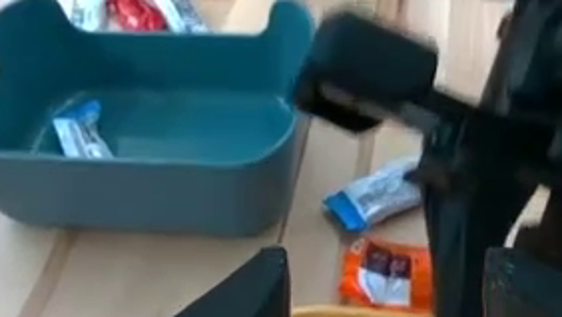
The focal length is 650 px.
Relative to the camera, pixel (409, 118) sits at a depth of 21.2 centimeters.
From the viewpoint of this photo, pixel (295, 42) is 39.7 centimeters away.
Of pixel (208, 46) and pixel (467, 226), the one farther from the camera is pixel (208, 46).
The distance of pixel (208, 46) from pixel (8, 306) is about 19.5 centimeters.
